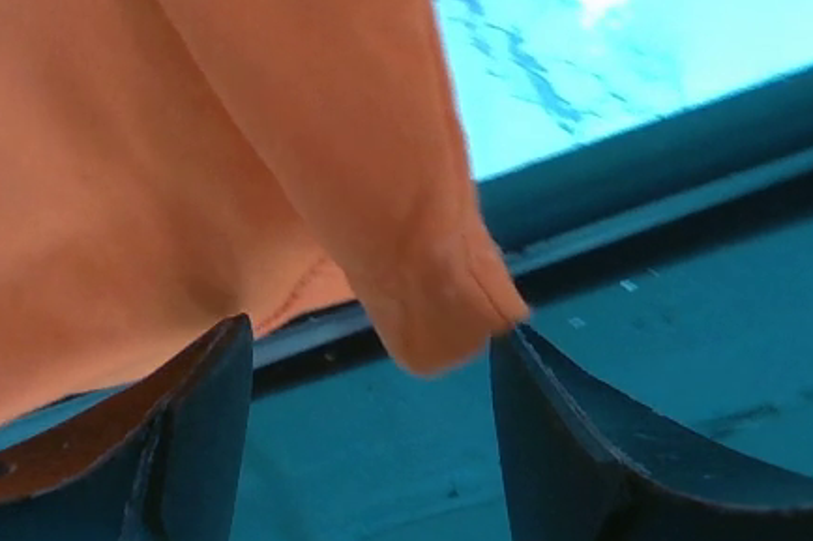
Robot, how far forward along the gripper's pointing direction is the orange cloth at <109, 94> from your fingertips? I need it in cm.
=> 2.2
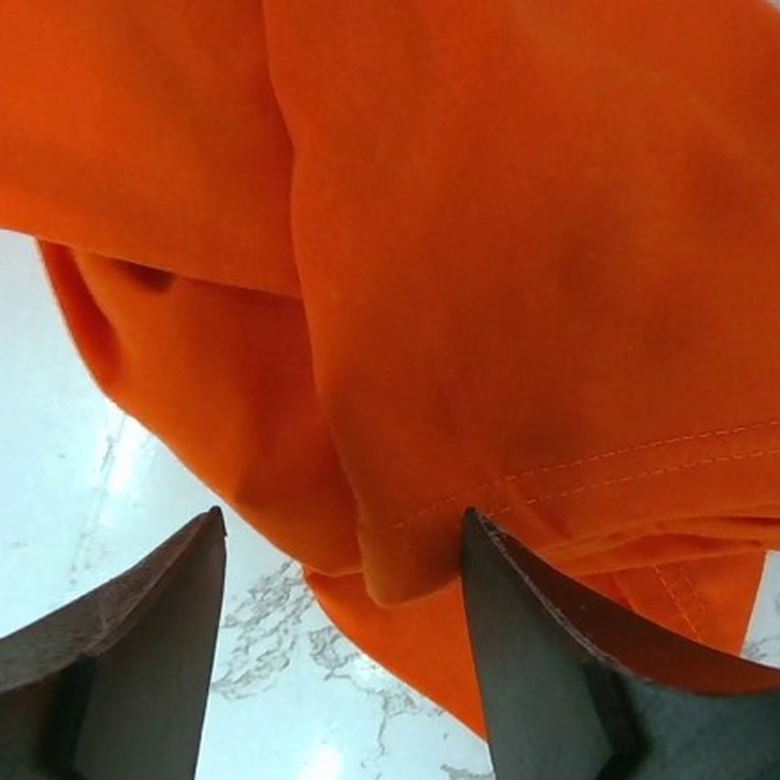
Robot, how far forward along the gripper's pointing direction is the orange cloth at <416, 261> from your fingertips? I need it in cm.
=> 3.8
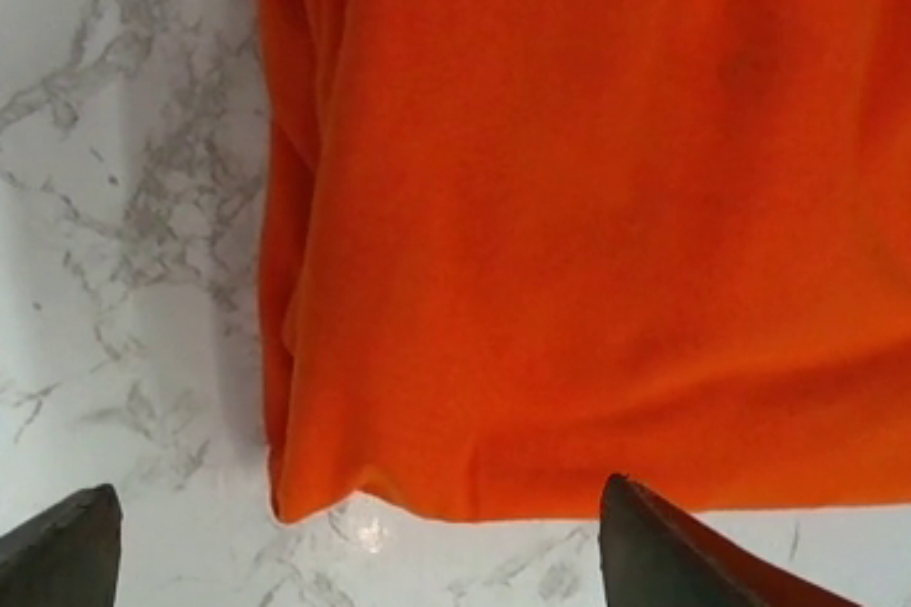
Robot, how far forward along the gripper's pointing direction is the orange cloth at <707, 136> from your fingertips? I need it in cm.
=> 8.3
